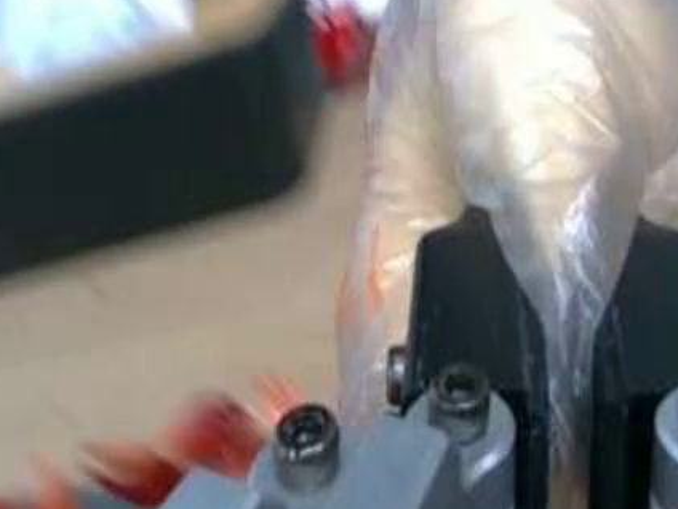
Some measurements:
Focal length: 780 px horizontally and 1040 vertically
1. camera to the surface at (215, 370) distance pls
Say it as you would aloud.
thirty-six centimetres
2. how far is it the surface at (61, 495) to the surface at (215, 370)
Say it as you would aloud.
eight centimetres
3. What's the distance between the surface at (474, 63) and the surface at (45, 301)? Say it as you would aloud.
thirty-eight centimetres
4. Report the depth value at the surface at (666, 125). Say it as you would aloud.
thirteen centimetres
5. is the surface at (47, 504) behind the surface at (490, 434) depth-wise
Yes or no?
yes
6. Need the farther of the surface at (474, 63) and the surface at (61, 495) from the camera.
the surface at (61, 495)
7. What is the distance between the surface at (666, 125) and the surface at (490, 434), measured point to point? Say it as you would aloud.
six centimetres
